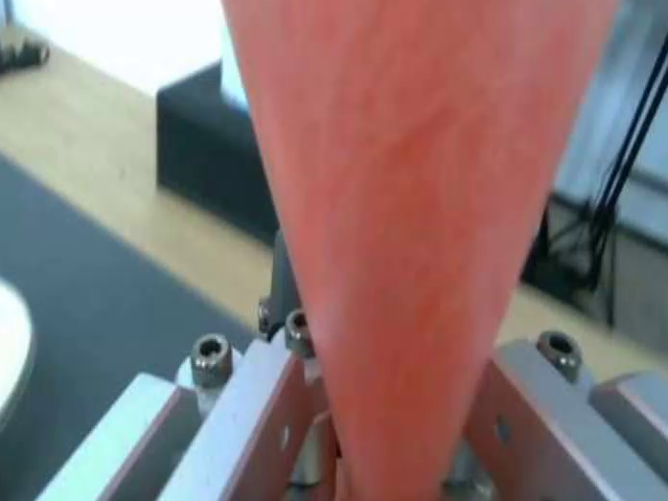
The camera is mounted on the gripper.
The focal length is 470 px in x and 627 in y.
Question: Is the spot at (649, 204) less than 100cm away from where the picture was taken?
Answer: Nope

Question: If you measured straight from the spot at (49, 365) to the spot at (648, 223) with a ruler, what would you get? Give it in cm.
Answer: 246.2

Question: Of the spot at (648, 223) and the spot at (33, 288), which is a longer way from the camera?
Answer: spot at (648, 223)

